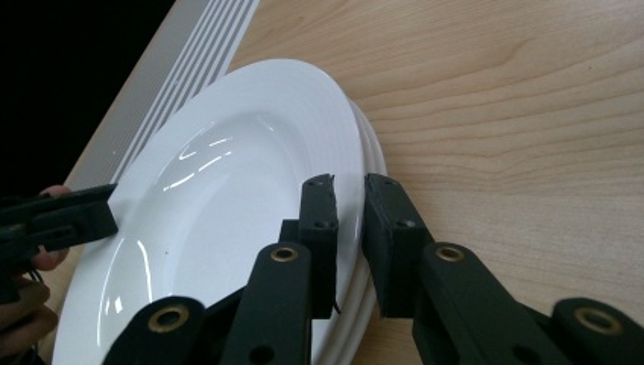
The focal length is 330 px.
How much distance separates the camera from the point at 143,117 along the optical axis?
43.2 cm

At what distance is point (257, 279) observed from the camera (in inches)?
2.44

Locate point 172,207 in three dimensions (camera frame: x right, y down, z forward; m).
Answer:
(-0.102, 0.017, 0.225)

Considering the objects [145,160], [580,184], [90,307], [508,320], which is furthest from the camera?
[145,160]

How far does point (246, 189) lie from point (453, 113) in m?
0.124

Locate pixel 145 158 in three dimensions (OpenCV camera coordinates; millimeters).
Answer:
(-125, -16, 234)

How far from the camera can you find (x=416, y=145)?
0.174m

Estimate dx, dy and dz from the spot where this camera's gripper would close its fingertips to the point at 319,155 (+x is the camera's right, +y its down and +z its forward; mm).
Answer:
(-9, -17, 16)

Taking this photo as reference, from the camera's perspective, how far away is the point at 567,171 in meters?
0.129

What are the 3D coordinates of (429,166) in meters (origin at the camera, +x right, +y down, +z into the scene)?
(0.053, -0.008, 0.164)

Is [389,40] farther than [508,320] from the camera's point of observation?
Yes

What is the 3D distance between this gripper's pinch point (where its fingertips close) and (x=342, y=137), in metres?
0.023

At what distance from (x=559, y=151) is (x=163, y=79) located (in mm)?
474

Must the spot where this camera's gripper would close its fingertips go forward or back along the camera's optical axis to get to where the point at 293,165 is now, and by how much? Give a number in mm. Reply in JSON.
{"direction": "forward", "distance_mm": 61}

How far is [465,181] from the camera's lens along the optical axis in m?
0.150

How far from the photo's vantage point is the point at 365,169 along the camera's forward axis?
104mm

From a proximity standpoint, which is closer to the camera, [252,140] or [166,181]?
[252,140]

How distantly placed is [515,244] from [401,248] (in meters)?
0.080

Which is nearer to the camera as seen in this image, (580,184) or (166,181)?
(580,184)

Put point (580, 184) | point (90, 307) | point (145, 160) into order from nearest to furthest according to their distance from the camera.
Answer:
point (580, 184), point (90, 307), point (145, 160)

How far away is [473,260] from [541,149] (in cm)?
9.9

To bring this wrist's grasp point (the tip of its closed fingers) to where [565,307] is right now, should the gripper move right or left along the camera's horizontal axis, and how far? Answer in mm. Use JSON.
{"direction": "right", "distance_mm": 32}

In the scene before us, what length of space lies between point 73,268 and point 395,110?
376mm

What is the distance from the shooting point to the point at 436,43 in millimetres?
199

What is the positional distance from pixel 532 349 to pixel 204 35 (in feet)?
1.631

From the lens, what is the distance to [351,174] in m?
0.104

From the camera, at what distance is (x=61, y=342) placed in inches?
7.41
